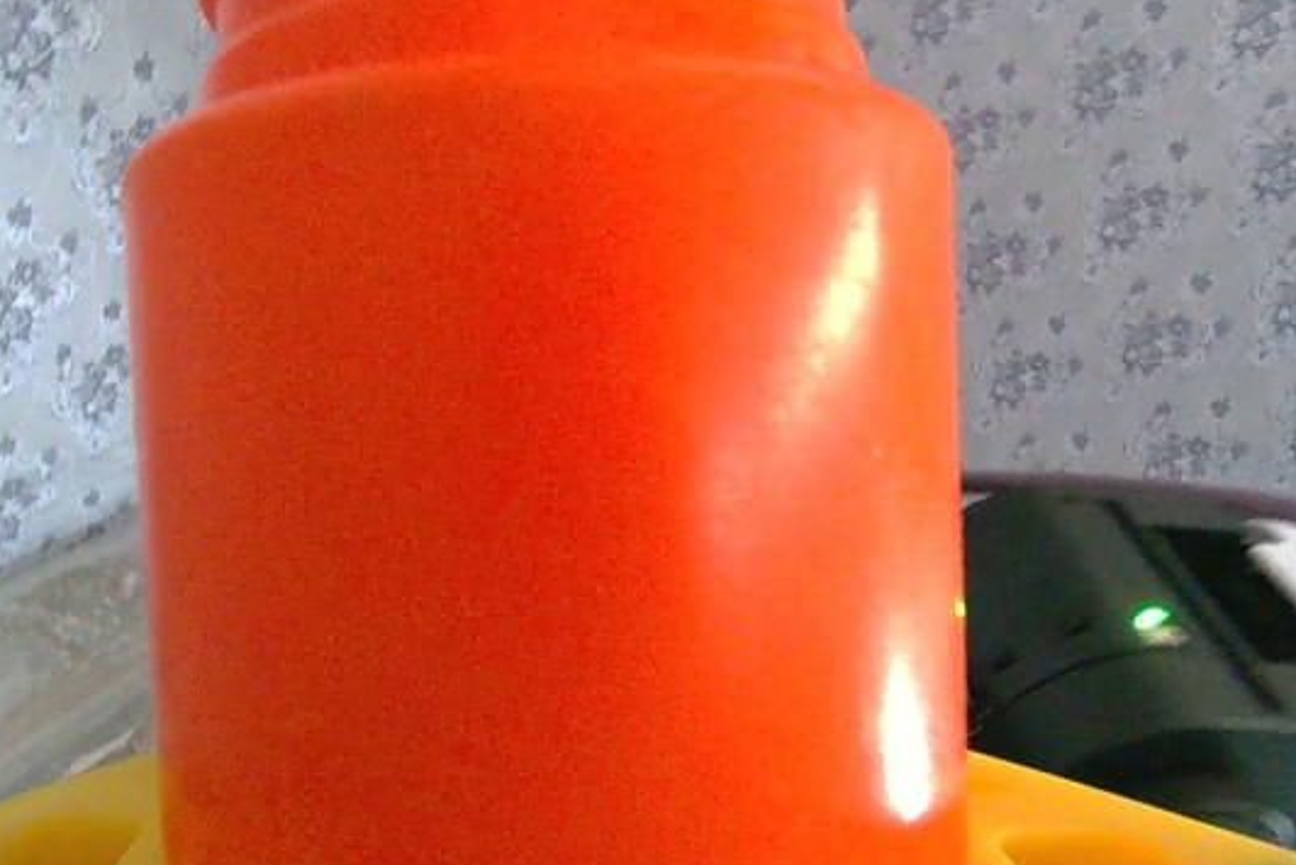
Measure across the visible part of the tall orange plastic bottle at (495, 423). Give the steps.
Actual span ≈ 4.8 cm
Endpoints: (140, 433), (954, 412)
Span in pixels = √((954 − 140)² + (433 − 412)²) = 814 px
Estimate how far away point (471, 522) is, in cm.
4.7
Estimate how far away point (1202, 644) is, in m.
0.171
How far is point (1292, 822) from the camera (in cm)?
16.9
